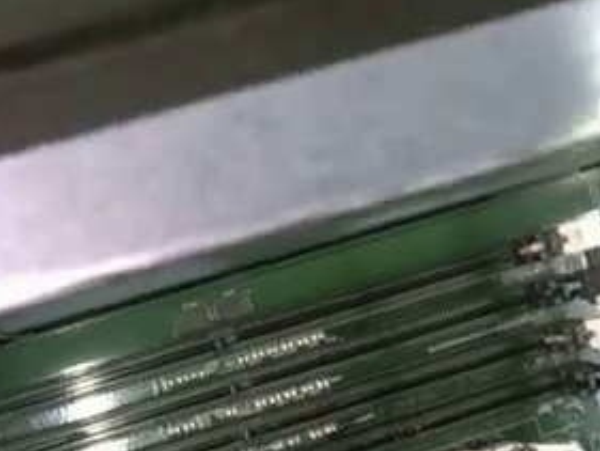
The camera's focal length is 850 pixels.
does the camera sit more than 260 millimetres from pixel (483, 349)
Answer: No.
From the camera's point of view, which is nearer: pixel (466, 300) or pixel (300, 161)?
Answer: Pixel (300, 161).
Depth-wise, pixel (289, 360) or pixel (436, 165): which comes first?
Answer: Pixel (436, 165).
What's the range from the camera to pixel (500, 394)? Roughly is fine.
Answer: 186 millimetres.
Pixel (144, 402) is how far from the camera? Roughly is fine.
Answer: 187 millimetres.
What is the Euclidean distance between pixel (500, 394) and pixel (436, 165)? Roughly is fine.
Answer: 157 millimetres.
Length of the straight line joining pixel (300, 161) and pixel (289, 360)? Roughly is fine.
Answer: 151 millimetres.
